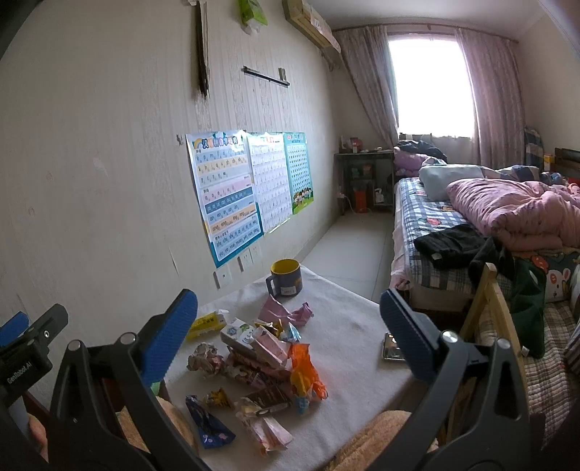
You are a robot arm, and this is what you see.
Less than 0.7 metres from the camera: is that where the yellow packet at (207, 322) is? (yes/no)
yes

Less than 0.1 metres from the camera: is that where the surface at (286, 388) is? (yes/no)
no

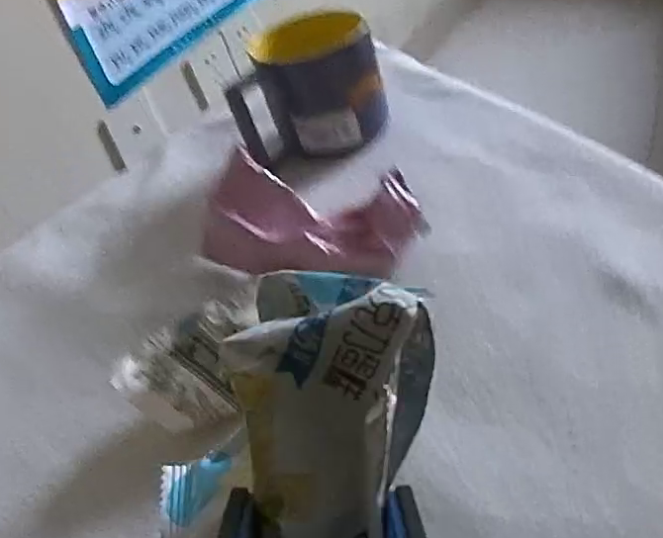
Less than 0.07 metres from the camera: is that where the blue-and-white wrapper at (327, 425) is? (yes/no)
no

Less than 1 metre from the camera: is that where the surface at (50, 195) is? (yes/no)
yes

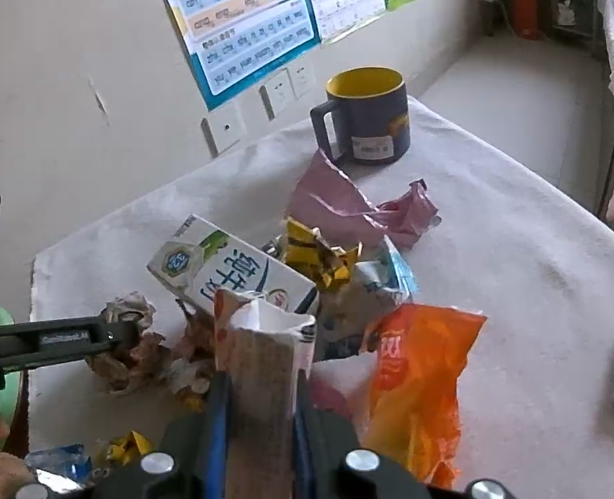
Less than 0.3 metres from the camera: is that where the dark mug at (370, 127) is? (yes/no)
no

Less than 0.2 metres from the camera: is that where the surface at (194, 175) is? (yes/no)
no

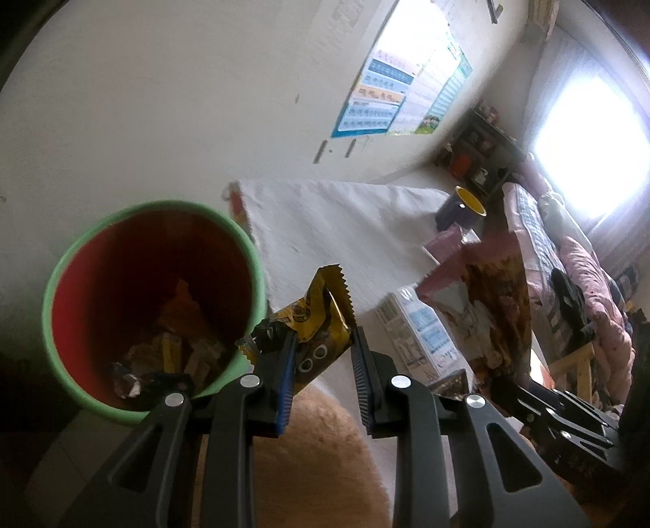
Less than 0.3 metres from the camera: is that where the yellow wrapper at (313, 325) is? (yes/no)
yes

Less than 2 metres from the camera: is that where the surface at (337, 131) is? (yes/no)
yes

